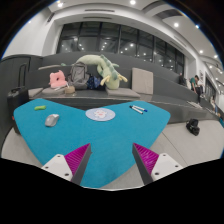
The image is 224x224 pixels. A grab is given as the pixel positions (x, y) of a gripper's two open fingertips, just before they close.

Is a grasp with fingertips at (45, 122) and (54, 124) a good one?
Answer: Yes

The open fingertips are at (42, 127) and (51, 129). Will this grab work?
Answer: No

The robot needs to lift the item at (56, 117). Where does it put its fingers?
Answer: [[43, 123], [57, 122]]

